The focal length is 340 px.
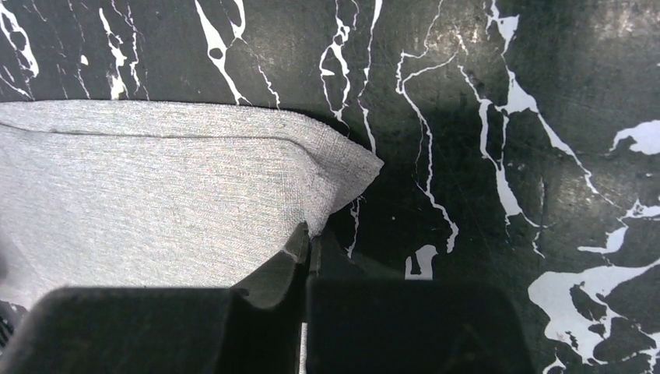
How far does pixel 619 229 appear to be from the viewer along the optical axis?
100 mm

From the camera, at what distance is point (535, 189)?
0.349 feet

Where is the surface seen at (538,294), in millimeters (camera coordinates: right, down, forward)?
(75, 37, 119)

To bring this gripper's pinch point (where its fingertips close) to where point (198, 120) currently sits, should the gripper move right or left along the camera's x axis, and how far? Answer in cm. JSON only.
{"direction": "left", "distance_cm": 5.4}

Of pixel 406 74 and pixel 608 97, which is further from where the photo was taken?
pixel 406 74

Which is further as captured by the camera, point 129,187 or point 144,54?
point 129,187

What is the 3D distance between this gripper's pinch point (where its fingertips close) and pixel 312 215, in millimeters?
11

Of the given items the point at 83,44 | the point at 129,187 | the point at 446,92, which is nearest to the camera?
the point at 446,92

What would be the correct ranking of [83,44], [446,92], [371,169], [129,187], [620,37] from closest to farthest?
[620,37]
[446,92]
[371,169]
[83,44]
[129,187]

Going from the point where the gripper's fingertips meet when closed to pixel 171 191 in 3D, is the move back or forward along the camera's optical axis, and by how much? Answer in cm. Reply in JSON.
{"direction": "forward", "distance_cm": 4.1}

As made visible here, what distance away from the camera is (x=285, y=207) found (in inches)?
6.20

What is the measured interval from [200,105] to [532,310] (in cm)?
16.1

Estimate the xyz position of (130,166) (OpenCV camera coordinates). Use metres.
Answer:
(-0.119, -0.014, 0.198)

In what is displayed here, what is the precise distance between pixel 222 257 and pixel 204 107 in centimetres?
8.7

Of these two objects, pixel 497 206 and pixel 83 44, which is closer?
pixel 497 206

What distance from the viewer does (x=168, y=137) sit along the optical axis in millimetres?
174

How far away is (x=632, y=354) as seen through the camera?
0.11m

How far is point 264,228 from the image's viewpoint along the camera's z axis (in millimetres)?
170

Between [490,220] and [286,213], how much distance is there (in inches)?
3.41

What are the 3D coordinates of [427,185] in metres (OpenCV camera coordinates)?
(0.035, -0.002, 0.122)

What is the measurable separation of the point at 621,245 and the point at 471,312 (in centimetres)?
10.3

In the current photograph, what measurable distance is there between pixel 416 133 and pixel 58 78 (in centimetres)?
21.6

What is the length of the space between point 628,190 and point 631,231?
0.01 meters

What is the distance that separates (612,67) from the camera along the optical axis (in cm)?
8.7

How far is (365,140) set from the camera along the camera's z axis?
0.13 meters

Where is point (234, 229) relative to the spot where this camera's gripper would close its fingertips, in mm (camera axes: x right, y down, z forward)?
(-43, 3, 31)

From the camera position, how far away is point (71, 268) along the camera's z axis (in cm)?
30.6
